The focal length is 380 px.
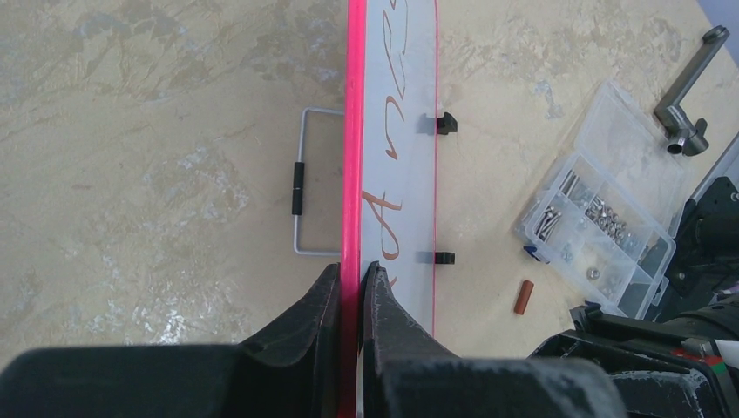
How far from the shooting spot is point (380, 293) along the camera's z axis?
0.368 ft

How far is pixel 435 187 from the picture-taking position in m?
0.427

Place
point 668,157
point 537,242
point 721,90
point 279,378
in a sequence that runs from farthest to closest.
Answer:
point 721,90
point 668,157
point 537,242
point 279,378

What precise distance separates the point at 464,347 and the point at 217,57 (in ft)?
1.359

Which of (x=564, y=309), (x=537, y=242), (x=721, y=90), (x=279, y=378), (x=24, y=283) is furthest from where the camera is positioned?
(x=721, y=90)

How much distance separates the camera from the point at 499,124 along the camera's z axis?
0.468m

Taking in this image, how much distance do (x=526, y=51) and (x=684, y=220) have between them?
345 millimetres

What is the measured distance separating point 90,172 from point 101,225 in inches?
1.91

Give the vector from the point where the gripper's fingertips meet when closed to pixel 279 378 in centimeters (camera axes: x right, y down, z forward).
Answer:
(-0.3, -0.5, -10.5)

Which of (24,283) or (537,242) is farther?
(537,242)

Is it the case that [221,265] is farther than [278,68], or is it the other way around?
[278,68]

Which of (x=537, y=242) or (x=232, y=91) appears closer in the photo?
(x=232, y=91)

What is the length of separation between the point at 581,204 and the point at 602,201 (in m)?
0.049

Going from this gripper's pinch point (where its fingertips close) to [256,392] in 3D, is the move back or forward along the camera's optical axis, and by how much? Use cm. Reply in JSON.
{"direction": "back", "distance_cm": 10.8}

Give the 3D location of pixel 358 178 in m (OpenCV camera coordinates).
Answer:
(-0.006, -0.011, 0.126)

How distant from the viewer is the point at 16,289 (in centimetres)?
31.6

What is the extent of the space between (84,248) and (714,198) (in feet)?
2.649

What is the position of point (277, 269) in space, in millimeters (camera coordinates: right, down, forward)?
(-99, 58, 379)

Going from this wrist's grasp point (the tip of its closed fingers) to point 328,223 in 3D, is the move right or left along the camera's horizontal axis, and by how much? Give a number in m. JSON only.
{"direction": "left", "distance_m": 0.042}

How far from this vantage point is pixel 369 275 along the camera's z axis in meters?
0.131

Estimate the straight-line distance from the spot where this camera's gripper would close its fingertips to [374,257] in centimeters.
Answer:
1.1

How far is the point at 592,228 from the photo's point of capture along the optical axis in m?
0.453

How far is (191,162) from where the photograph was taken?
36.2cm

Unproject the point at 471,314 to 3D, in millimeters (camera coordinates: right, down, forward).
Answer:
(114, 121, 440)

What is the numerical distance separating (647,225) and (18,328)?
70.2cm

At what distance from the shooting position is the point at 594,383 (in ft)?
0.109

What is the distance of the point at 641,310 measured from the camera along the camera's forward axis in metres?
0.467
